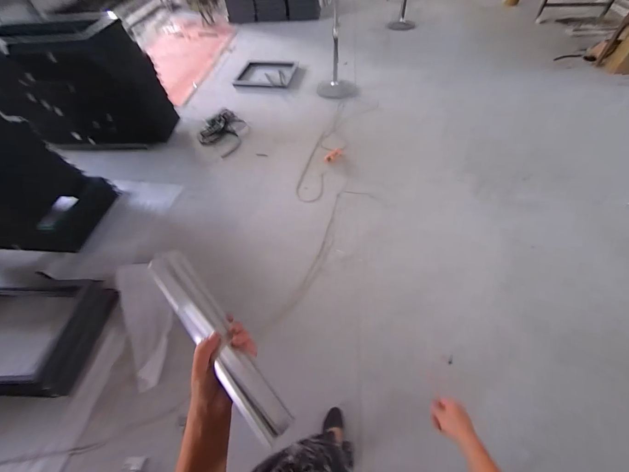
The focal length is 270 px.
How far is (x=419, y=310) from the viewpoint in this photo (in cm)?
160.3

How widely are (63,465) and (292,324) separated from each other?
118.9 centimetres

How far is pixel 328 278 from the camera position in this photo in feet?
5.78

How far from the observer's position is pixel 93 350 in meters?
1.56

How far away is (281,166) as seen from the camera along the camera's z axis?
95.46 inches

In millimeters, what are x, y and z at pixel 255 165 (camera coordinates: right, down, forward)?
(-545, -649, 2496)

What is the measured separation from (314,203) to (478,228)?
4.412 ft

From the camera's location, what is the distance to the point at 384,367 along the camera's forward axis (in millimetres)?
1555

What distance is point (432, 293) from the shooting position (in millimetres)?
1593

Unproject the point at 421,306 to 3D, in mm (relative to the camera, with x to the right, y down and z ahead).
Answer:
(634, 418, 1603)

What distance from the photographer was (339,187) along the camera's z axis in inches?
93.03

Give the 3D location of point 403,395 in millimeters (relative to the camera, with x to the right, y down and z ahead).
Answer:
(492, 873, 1488)

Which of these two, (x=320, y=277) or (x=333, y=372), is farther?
(x=320, y=277)

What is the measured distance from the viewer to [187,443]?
37.4 cm

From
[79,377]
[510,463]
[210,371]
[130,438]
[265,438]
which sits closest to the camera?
[265,438]

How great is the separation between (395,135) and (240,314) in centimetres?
220.7

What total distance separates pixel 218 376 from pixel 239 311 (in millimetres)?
1220

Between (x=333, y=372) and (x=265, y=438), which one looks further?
(x=333, y=372)

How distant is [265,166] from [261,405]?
230.2cm

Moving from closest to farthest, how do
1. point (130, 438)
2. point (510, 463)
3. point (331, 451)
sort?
point (331, 451), point (510, 463), point (130, 438)

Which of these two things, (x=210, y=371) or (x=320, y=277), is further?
(x=320, y=277)

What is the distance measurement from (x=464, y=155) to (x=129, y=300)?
9.055ft

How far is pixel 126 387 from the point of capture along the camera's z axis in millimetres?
1384
